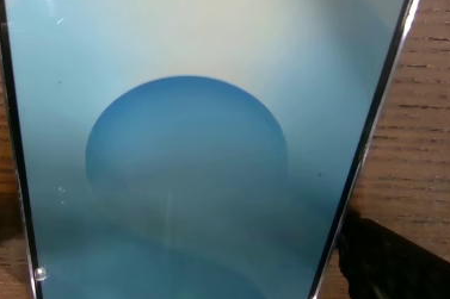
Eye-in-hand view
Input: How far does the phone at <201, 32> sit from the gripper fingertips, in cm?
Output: 5.2 cm
